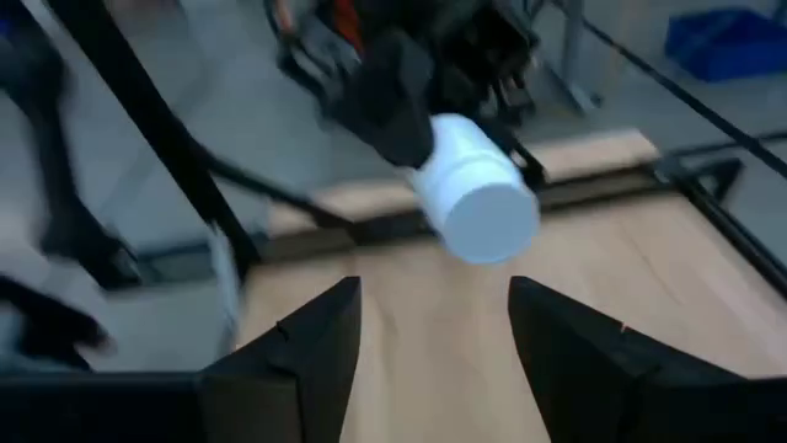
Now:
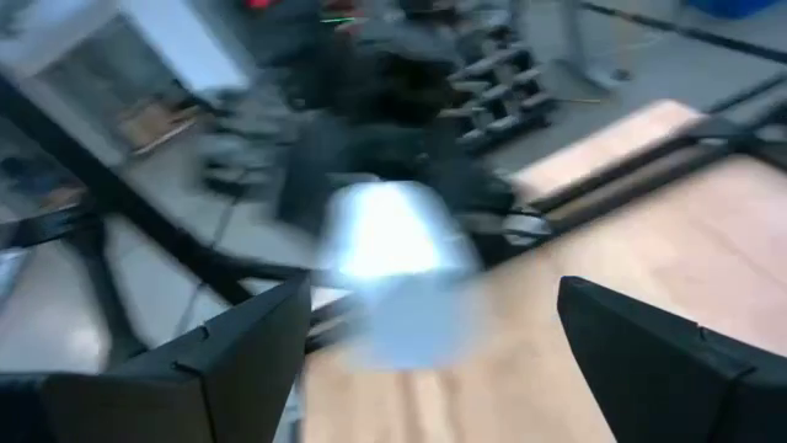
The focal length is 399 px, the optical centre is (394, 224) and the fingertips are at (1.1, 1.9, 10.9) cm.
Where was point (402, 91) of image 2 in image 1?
[473, 45]
